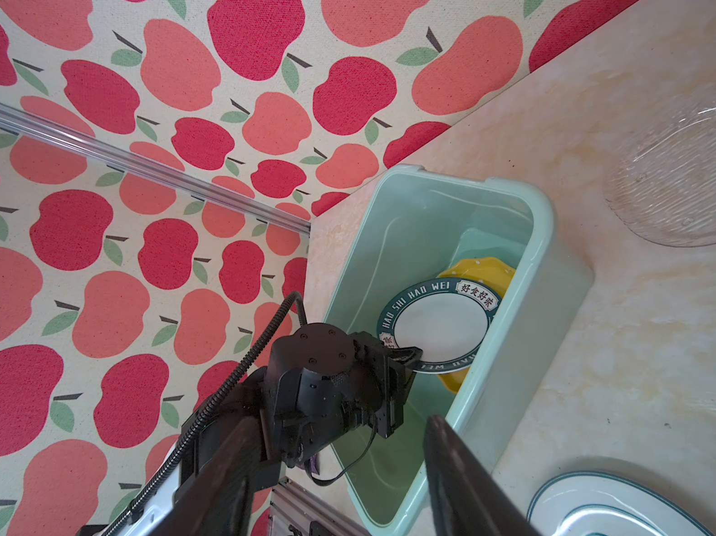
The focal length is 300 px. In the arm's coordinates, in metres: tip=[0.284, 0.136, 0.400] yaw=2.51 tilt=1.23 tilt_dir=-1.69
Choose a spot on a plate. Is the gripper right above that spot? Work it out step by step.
Plate: pixel (588, 506)
Spot straight below the gripper: (656, 430)
Offset right in the picture: about -0.078 m
Offset up in the picture: about -0.066 m
Picture right, in the arm's axes = (cos(yaw), sin(yaw)) = (cos(2.51), sin(2.51)) = (-0.807, 0.590)
Picture up, in the arm's axes = (-sin(yaw), cos(yaw)) = (-0.590, -0.807)
Move = offset right * picture right + offset up * picture up = -0.078 * (-0.807, 0.590) + (-0.066) * (-0.590, -0.807) = (0.102, 0.007) m
Target = tip + move = (0.284, 0.136) + (0.102, 0.007) = (0.386, 0.143) m
Distance to move = sqrt(0.102^2 + 0.007^2) = 0.102 m
Lined up (within 0.02 m)? 0.102 >= 0.02, so no
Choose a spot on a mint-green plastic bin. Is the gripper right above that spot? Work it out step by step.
Mint-green plastic bin: pixel (437, 219)
Spot straight below the gripper: (656, 430)
Offset right in the picture: about -0.145 m
Offset up in the picture: about 0.287 m
Picture right, in the arm's axes = (cos(yaw), sin(yaw)) = (cos(2.51), sin(2.51)) = (-0.807, 0.590)
Picture up, in the arm's axes = (-sin(yaw), cos(yaw)) = (-0.590, -0.807)
Move = offset right * picture right + offset up * picture up = -0.145 * (-0.807, 0.590) + 0.287 * (-0.590, -0.807) = (-0.052, -0.317) m
Target = tip + move = (0.284, 0.136) + (-0.052, -0.317) = (0.232, -0.181) m
Distance to move = sqrt((-0.052)^2 + (-0.317)^2) = 0.321 m
Lined up (within 0.02 m)? 0.321 >= 0.02, so no
